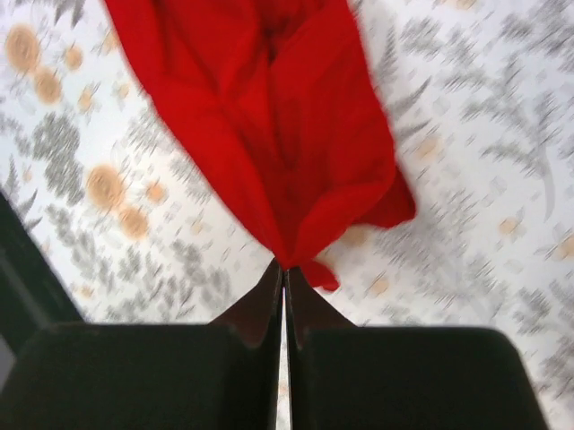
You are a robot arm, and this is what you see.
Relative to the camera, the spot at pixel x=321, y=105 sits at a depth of 23.6 cm.
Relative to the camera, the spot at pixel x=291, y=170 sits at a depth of 24.7 cm.
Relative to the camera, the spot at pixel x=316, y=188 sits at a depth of 24.7 cm.
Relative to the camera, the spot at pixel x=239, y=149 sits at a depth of 23.8 cm.
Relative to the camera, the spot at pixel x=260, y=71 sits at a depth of 23.5 cm.
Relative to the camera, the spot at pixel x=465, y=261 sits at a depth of 25.3 cm.
